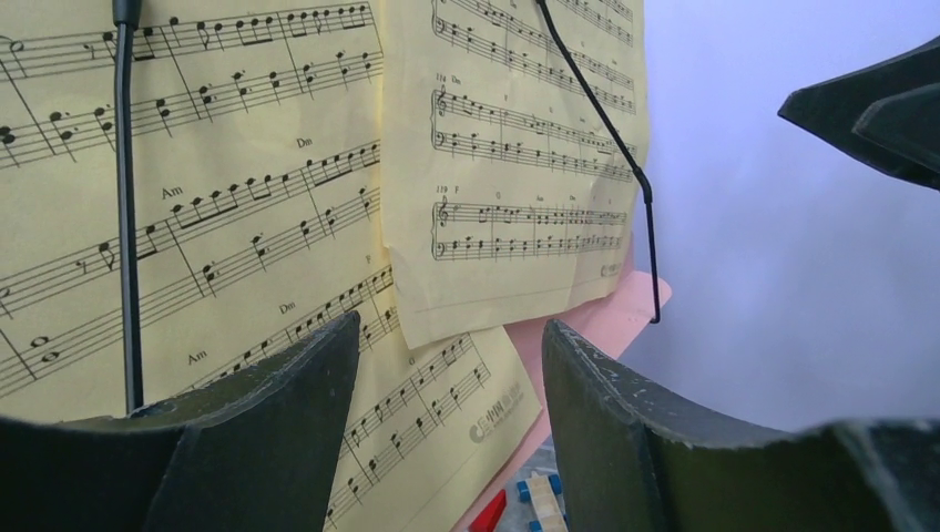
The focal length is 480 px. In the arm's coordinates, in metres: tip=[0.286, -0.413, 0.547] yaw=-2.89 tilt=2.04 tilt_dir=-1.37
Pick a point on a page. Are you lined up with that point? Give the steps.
Page: at (256, 110)
Where the gripper would land if it went straight down: (470, 488)
Error right in the picture ≈ -0.046 m
Error up in the picture ≈ 0.006 m
Picture right, in the arm's axes = (cos(yaw), sin(yaw)) = (cos(-2.89), sin(-2.89)) = (-0.969, -0.249)
Picture up, in the arm's axes = (-sin(yaw), cos(yaw)) = (0.249, -0.969)
Move = error right × picture right + error up × picture up = -0.046 × (-0.969, -0.249) + 0.006 × (0.249, -0.969) = (0.046, 0.006) m
New position = tip + move = (0.286, -0.413) + (0.046, 0.006) = (0.332, -0.407) m
Distance to move = √(0.046² + 0.006²) = 0.046 m
Lined up (within 0.02 m)? 0.046 ≥ 0.02, so no
